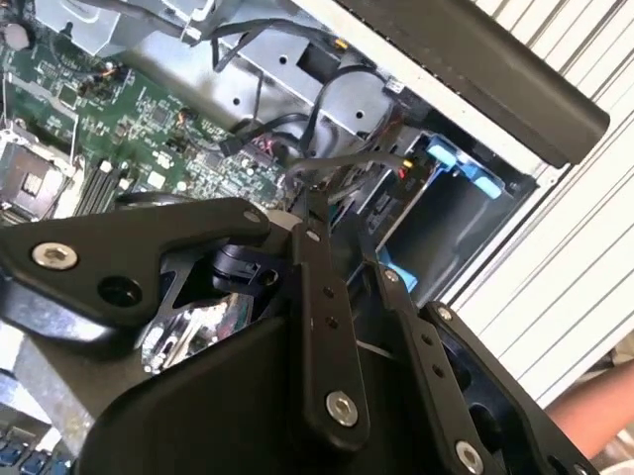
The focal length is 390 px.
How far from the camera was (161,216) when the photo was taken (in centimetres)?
8.9

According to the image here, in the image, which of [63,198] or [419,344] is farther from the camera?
[63,198]

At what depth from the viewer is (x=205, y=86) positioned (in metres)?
0.35

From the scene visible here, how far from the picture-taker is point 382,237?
23.9cm

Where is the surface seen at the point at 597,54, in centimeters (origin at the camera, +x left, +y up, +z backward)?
(-24.4, 15.7, -33.5)

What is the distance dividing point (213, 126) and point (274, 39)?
0.12m

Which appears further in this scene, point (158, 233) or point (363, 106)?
point (363, 106)

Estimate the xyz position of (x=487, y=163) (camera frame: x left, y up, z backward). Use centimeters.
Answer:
(-9.6, 4.1, -21.7)

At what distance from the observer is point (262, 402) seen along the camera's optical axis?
67mm

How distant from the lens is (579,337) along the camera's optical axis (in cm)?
42.9

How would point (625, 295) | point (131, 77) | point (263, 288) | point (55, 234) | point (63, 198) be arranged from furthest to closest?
point (625, 295), point (63, 198), point (131, 77), point (263, 288), point (55, 234)

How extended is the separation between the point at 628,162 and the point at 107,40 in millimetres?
445

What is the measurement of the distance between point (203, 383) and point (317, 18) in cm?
17.5

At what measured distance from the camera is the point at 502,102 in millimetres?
192

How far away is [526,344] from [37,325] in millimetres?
475

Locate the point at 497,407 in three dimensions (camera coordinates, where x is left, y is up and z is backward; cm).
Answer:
(-4.3, -4.0, -9.1)

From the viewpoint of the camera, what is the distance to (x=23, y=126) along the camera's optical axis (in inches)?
13.51

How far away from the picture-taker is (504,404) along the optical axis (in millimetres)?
90

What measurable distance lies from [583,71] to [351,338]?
0.38 metres

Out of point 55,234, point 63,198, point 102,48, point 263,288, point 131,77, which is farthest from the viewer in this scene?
point 63,198

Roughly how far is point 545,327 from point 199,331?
0.37 m

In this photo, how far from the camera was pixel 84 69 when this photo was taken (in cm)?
33.1

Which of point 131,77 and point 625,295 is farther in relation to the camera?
point 625,295
